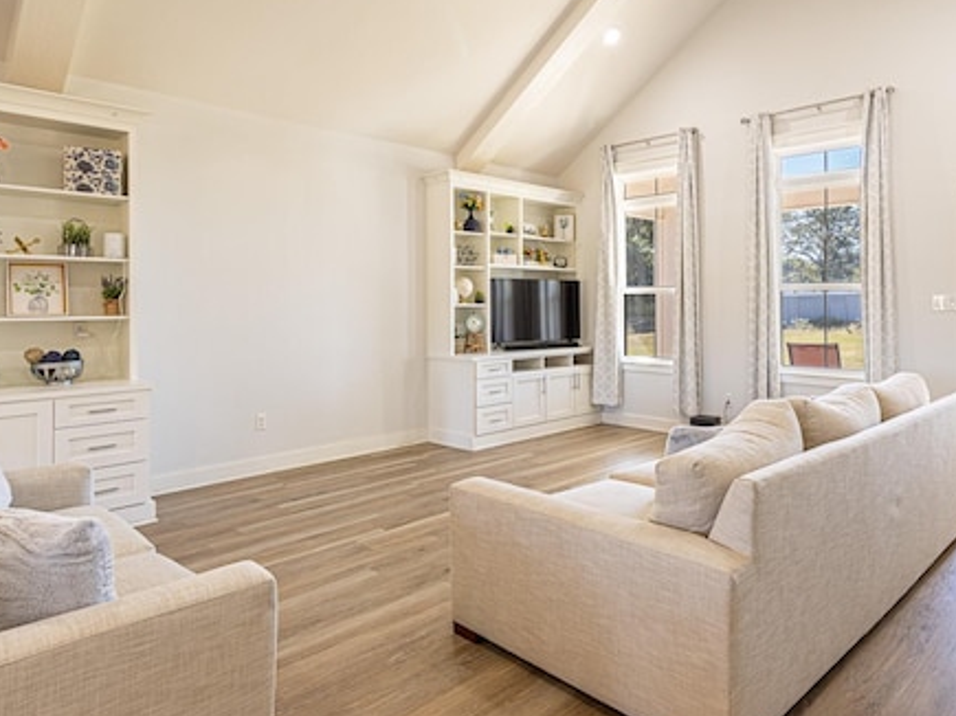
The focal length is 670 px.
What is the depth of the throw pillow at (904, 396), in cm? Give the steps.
Opposite edges: (878, 402), (926, 383)
Actual size ≈ 24.2 cm
Size in the image = √((926 − 878)² + (402 − 383)²) = 52 px
Distance from the camera = focal length × actual size ÷ size in the image = 670 × 24.2 ÷ 52 = 311.8 cm
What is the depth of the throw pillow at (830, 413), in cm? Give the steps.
Opposite edges: (799, 424), (878, 400)
Actual size ≈ 31.6 cm
Size in the image = √((878 − 799)² + (424 − 400)²) = 83 px
Distance from the camera = focal length × actual size ÷ size in the image = 670 × 31.6 ÷ 83 = 255.1 cm
